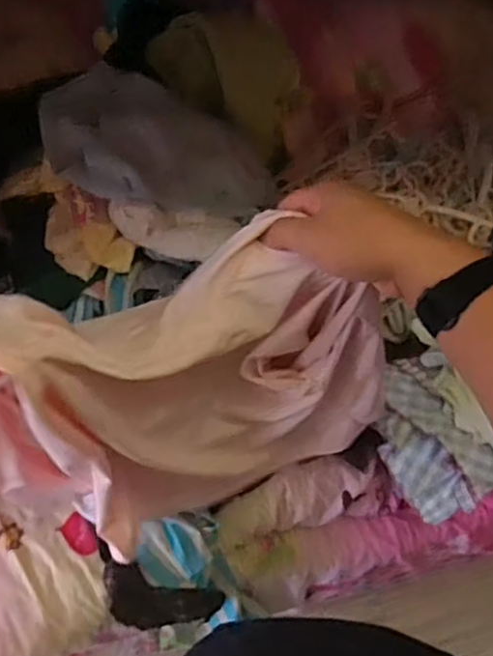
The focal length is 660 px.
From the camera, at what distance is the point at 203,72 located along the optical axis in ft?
3.502

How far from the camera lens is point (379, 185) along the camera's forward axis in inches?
42.20

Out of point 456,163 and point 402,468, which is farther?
point 456,163

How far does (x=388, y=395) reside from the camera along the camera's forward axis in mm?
976

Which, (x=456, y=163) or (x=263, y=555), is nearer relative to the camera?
(x=263, y=555)

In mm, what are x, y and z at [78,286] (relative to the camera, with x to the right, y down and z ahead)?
(-266, -66, 1040)

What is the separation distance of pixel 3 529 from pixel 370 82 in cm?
93.9

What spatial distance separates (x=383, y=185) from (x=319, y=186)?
0.640 meters

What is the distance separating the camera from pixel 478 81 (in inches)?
52.72

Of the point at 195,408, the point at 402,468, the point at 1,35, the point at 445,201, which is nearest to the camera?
the point at 195,408

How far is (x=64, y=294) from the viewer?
3.430 ft

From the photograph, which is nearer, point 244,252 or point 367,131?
point 244,252

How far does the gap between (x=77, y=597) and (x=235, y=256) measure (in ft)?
1.981

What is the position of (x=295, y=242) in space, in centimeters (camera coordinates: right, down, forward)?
(3.4, -5.9, 45.6)

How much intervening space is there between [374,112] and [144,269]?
1.647 ft

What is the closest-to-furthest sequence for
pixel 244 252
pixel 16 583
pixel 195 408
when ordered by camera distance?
pixel 244 252 < pixel 195 408 < pixel 16 583

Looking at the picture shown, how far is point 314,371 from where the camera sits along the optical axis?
0.602 meters

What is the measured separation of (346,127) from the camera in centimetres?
116.1

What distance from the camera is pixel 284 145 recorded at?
1130mm

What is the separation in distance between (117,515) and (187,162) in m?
0.525

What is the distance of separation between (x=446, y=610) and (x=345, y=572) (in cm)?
74.3

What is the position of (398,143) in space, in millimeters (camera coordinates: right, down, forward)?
(254, -309, 1106)

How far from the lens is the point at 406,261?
42.0 centimetres
